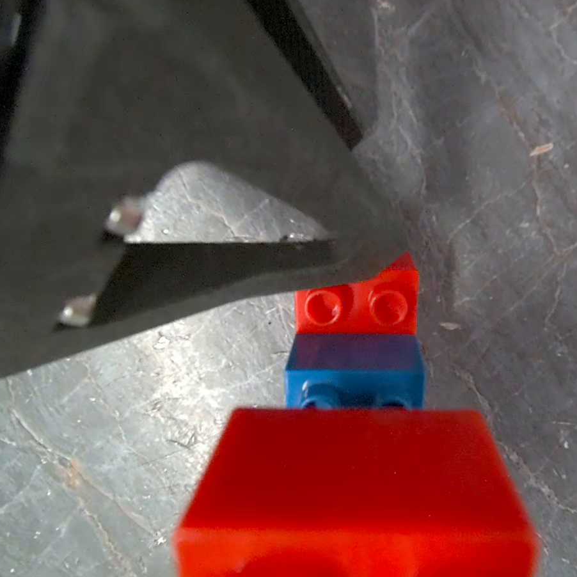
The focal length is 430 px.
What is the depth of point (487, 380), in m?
0.138
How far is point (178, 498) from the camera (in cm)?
14.9
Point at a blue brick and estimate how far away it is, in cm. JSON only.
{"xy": [343, 371], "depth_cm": 9.7}
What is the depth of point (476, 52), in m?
0.118
